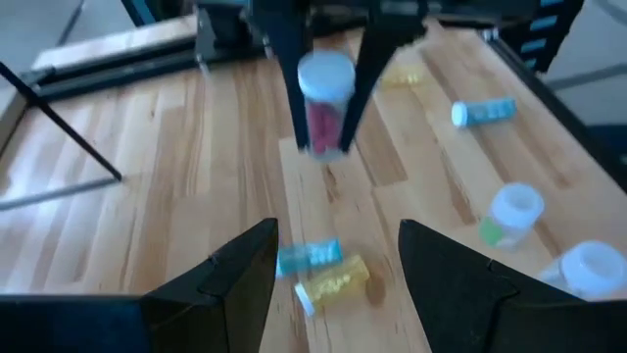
Expressed in the hand's own frame, the displacement to the yellow bottle at (345, 277) is 15mm to the right, 122mm down and 137mm forward.
Expressed in the hand's own frame, the displacement to the white cap at (593, 261) is 171mm to the right, 65mm down and 79mm forward.
